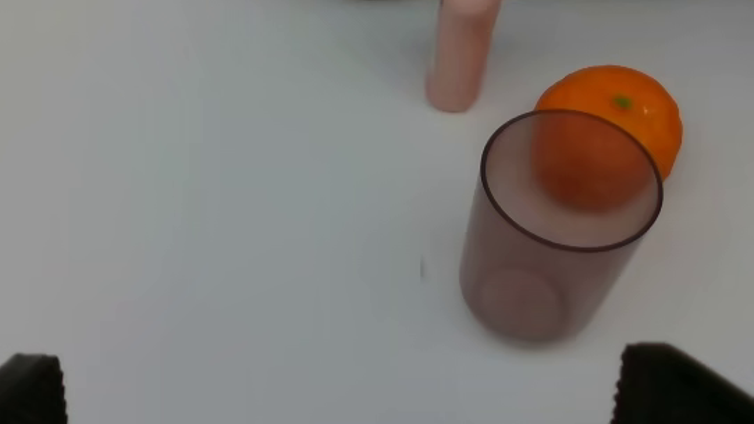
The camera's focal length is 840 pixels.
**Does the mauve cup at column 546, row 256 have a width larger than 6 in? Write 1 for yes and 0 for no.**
0

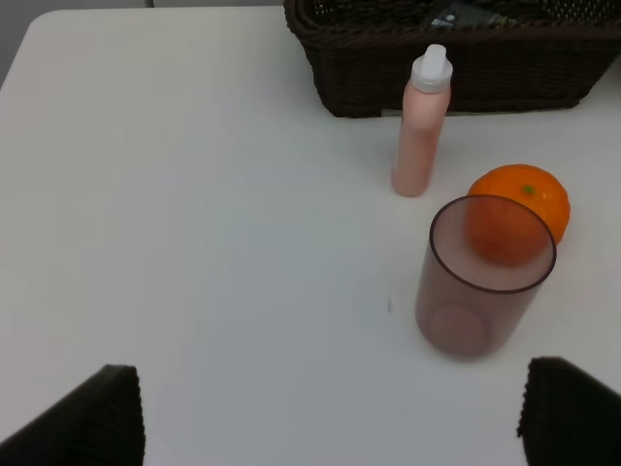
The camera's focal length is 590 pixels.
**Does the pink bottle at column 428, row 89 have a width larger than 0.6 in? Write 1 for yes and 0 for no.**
1

